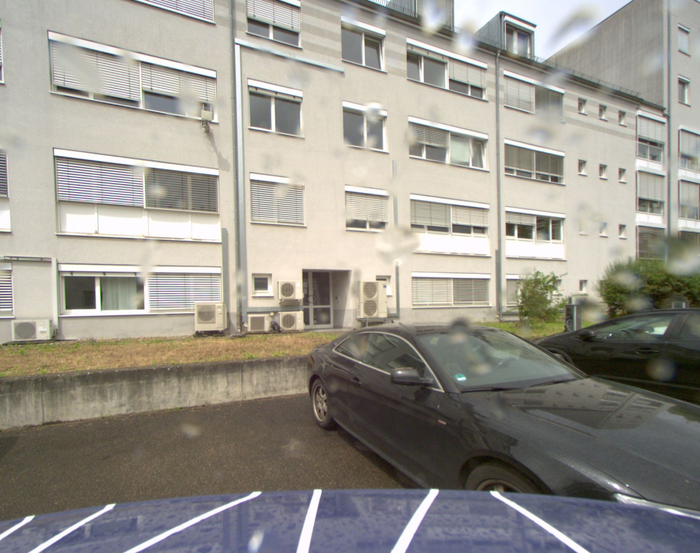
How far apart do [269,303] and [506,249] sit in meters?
11.1

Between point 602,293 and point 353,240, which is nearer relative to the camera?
point 353,240

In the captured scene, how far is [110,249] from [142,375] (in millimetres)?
5887

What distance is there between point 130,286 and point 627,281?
56.1 feet

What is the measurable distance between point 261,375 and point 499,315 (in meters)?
13.1

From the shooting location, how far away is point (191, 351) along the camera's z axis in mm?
7691

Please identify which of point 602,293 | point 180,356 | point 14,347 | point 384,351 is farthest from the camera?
point 602,293

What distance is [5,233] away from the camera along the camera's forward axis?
8.25 m

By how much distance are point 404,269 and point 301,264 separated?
14.0ft

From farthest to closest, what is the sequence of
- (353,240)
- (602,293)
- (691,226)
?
1. (691,226)
2. (602,293)
3. (353,240)

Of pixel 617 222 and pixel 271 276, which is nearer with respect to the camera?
pixel 271 276

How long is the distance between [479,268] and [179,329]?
12.2 metres

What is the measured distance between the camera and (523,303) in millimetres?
11189

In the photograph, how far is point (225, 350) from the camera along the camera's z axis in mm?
7807

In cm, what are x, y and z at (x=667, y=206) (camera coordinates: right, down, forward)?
(1847, -392, 2284)

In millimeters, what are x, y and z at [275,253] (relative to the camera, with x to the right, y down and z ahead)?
(-2511, -726, 11369)

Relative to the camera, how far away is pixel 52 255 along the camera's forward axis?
8542 mm

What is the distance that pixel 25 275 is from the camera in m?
8.24

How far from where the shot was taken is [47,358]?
6.78m

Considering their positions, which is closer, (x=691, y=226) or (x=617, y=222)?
(x=617, y=222)

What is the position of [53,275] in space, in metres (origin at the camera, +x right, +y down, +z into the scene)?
(-7.88, -0.06, 8.51)

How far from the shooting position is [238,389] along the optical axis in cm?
529

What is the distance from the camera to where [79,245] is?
8.86 meters
